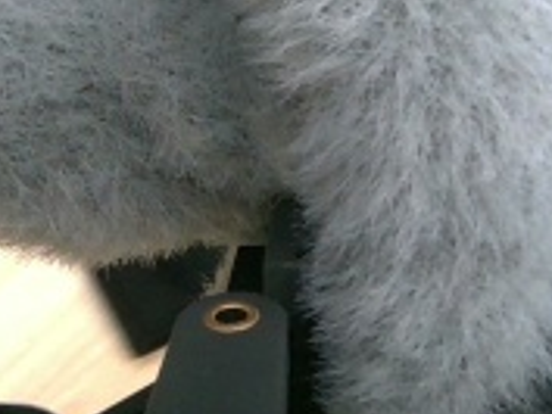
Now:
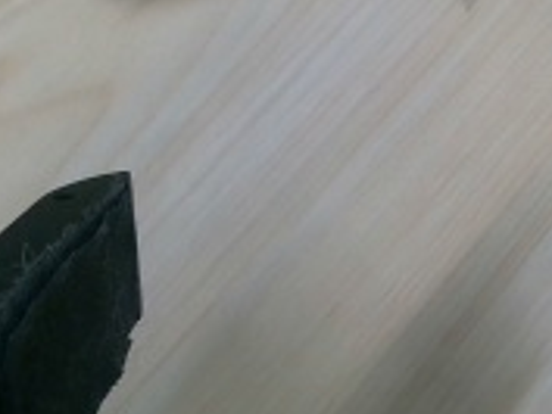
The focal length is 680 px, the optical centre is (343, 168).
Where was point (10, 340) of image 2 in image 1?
on the gripper
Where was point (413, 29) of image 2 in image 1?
hidden
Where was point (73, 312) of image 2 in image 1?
on the gripper
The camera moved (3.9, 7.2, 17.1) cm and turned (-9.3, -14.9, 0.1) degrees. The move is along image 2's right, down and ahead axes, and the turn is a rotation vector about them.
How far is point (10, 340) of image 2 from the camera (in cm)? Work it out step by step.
Match in image 1: it moves with the camera, so can't triangulate
Depth by eye ≈ 6.2 cm
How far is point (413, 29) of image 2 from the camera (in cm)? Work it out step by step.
Match in image 1: hidden, so can't triangulate
Depth by eye ≈ 15.3 cm
